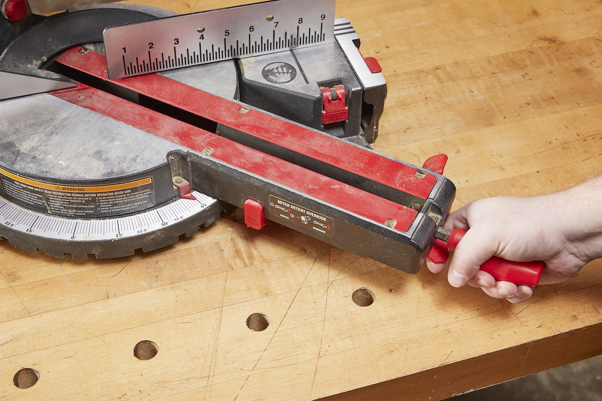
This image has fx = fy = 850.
The distance from the camera to the red lock lever near column 490, row 265 is 81.4 cm.
The spot at pixel column 18, row 338 has a depth from the camera of 81.9 cm.
The spot at pixel column 125, row 73 has a depth from the camera of 92.4 cm.
The direct distance between the spot at pixel column 125, row 73 and the red lock lever near column 490, row 265 works out to 43.6 cm.
The distance between the lens and the spot at pixel column 11, row 329 is 82.4 cm.
